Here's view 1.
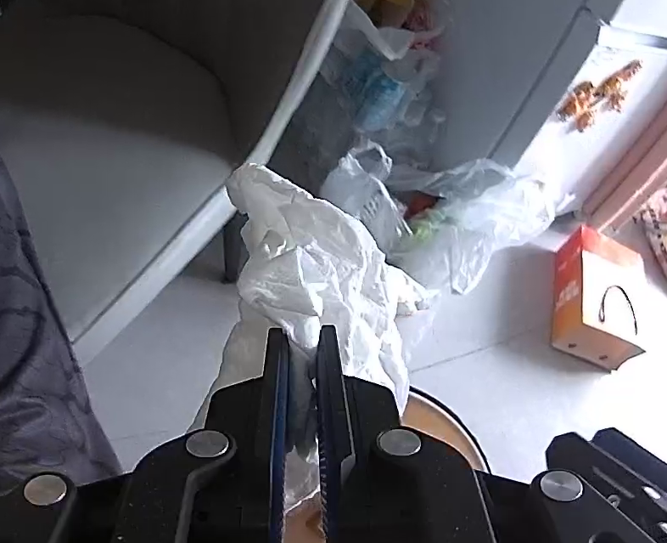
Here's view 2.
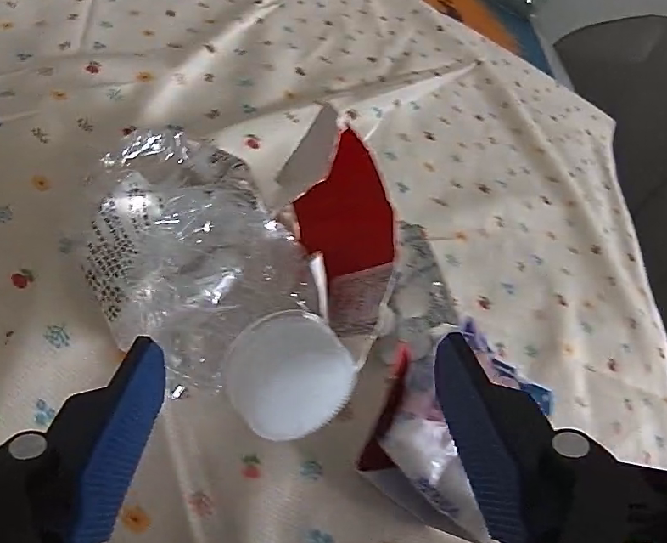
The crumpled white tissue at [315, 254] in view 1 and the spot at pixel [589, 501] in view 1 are 4 in apart.
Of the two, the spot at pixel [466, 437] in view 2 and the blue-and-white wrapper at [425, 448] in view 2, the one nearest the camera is the spot at pixel [466, 437] in view 2.
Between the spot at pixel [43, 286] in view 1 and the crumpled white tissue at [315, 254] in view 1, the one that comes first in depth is the crumpled white tissue at [315, 254] in view 1.
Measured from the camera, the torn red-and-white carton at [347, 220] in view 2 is 6 in away.
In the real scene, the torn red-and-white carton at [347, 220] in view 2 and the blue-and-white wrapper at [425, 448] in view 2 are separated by 3 in, point to point.
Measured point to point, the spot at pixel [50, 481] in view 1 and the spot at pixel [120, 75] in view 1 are 21 in apart.
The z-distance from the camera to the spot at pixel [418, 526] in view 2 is 6 in.
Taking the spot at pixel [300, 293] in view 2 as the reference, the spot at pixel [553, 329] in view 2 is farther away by 4 in.
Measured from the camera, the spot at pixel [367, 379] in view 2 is 7 in away.
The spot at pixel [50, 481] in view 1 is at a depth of 3 in.
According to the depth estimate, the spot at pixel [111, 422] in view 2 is 3 in from the camera.
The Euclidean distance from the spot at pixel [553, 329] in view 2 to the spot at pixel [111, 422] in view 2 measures 8 in.
